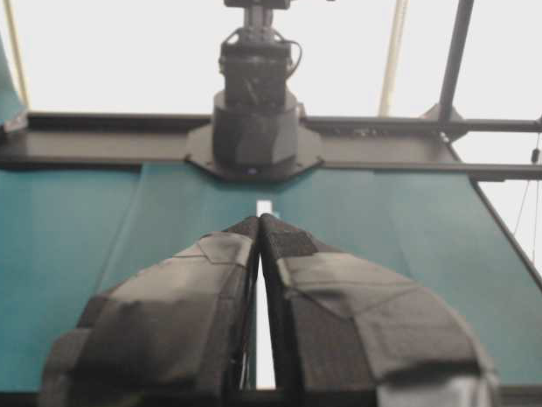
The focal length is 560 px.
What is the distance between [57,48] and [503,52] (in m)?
0.992

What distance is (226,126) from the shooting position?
759 millimetres

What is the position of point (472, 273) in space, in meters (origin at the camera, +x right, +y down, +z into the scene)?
(0.208, 0.072, 0.577)

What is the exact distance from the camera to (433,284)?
1.840 ft

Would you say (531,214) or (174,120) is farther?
(174,120)

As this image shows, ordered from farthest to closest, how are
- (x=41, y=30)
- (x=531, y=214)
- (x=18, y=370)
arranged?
(x=41, y=30), (x=531, y=214), (x=18, y=370)

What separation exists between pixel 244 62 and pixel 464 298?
38.5 cm

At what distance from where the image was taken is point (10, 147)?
0.811 m

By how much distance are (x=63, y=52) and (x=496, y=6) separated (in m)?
0.960

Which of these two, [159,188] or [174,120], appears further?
[174,120]

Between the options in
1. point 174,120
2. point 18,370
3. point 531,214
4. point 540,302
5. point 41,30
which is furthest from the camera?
point 41,30

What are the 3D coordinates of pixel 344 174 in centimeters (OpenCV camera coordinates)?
(10.0, -3.9, 75.5)

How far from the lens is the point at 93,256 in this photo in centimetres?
58.8

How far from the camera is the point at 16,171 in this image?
75.3cm

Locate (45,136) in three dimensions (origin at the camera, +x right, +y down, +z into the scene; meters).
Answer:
(-0.346, -0.102, 0.847)

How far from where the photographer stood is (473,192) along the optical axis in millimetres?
724

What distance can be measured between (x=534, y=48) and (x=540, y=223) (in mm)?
529

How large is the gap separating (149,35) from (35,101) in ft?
1.118

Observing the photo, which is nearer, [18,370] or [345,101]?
[18,370]

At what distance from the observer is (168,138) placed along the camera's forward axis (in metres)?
0.848

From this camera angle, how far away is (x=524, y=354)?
474mm

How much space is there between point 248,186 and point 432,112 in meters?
0.413

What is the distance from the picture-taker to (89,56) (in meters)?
1.317
